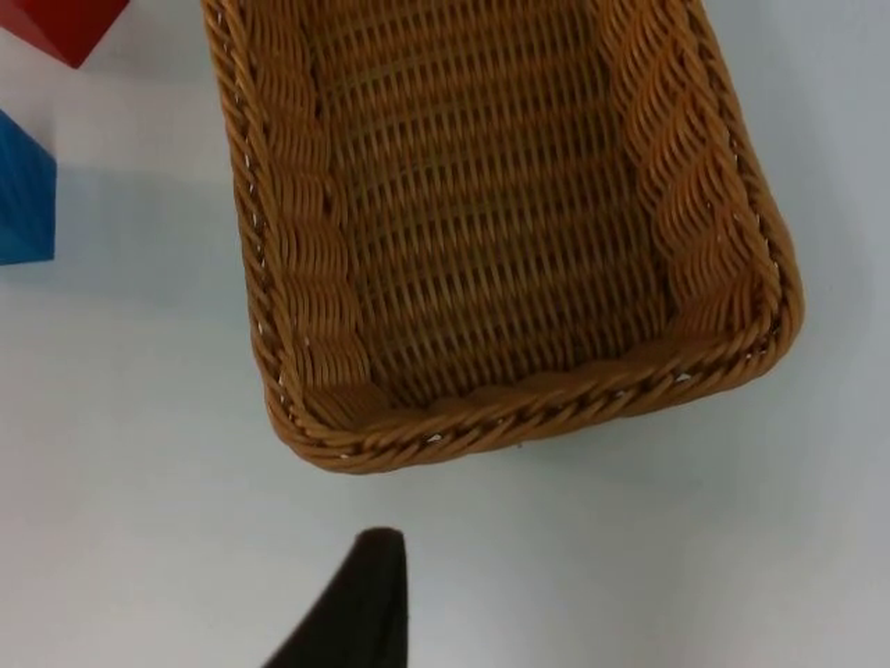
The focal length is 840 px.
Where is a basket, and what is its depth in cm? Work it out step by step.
Pixel: (529, 409)
Opposite edges: (242, 244), (760, 166)
Size in the image = √((760 - 242)² + (244 - 166)²) = 524 px
True size ≈ 19.0 cm
Depth = focal length · true size / size in the image = 840 · 19.0 / 524 = 30.5 cm
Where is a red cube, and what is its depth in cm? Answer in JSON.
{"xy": [63, 21], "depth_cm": 38.1}
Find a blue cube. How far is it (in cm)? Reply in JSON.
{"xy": [21, 195], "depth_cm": 36.0}
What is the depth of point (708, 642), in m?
0.329
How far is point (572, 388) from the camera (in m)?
0.290
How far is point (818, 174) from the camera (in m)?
0.374
